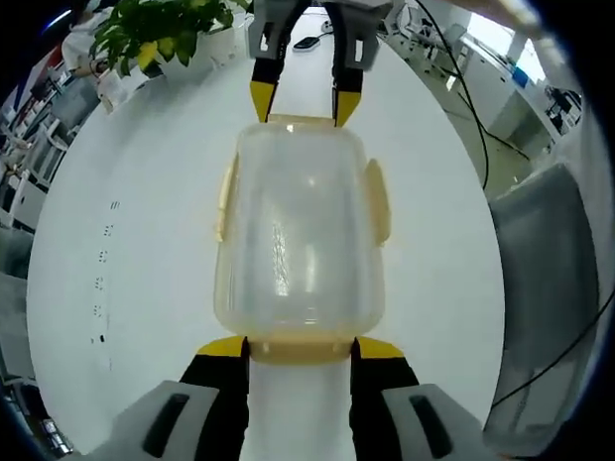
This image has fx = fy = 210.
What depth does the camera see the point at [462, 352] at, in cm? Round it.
It's roughly 17cm from the lens.
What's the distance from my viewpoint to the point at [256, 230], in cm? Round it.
I'd say 18cm.
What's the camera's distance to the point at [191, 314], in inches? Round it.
That's 7in.
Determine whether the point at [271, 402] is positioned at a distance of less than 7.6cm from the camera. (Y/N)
N
